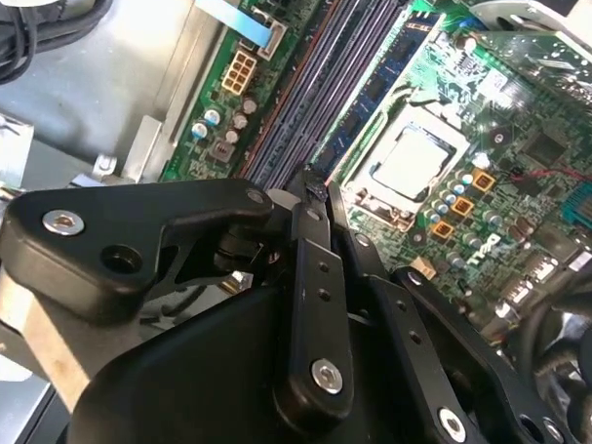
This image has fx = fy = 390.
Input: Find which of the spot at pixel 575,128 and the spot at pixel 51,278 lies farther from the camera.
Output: the spot at pixel 575,128
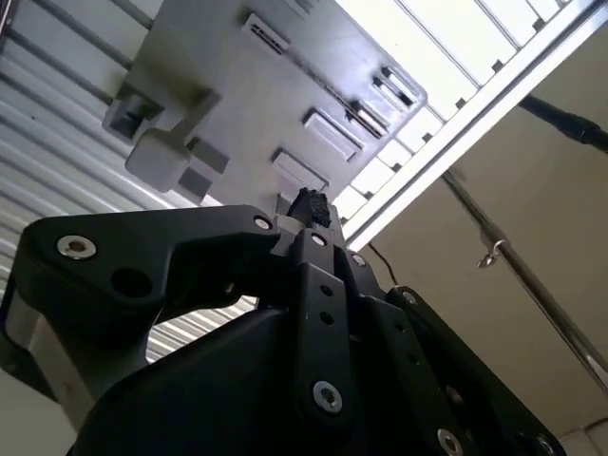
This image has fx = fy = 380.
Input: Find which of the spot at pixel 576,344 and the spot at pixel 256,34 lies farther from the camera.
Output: the spot at pixel 576,344
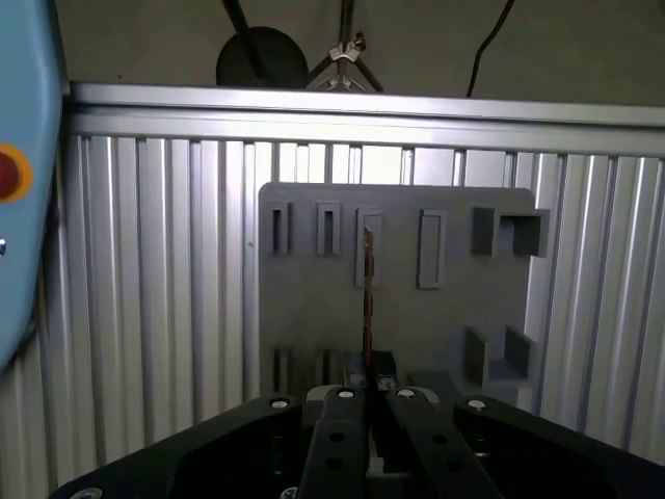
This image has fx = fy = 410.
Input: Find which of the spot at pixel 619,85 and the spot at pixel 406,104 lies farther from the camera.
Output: the spot at pixel 619,85
